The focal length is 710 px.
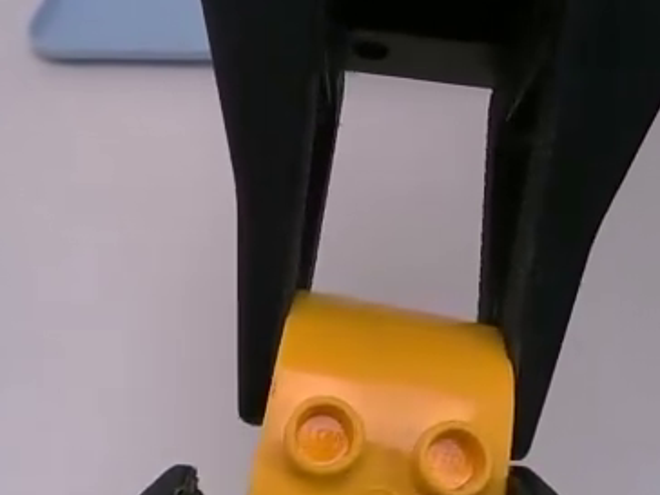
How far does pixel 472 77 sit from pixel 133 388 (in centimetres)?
26.3

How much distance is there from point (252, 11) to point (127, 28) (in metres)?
0.488

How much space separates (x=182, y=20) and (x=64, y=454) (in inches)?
13.46

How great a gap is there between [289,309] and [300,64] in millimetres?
33

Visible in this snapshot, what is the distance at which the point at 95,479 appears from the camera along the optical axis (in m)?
0.320

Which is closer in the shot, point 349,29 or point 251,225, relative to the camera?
point 251,225

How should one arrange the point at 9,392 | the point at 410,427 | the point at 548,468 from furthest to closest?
the point at 9,392 > the point at 548,468 > the point at 410,427

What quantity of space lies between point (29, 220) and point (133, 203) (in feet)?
0.201

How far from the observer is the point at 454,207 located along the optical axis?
0.411m

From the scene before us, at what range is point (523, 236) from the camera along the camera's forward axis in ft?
0.314

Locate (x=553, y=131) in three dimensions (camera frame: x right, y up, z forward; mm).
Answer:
(29, 15, 90)

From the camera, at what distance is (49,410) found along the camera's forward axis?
13.48 inches

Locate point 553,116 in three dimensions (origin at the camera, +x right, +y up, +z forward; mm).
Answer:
(29, 17, 90)

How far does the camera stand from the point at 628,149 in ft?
0.294

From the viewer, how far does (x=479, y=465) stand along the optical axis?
87 millimetres

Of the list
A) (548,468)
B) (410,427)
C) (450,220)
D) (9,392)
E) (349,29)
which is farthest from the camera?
(450,220)

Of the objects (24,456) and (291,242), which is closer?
(291,242)

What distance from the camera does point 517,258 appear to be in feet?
0.320

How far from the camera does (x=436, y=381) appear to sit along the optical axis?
9.2 centimetres

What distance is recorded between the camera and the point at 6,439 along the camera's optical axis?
1.098 ft

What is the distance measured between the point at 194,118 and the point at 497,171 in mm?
367

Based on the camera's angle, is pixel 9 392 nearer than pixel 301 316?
No

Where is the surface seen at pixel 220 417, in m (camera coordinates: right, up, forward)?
(-0.052, -0.081, 0.335)
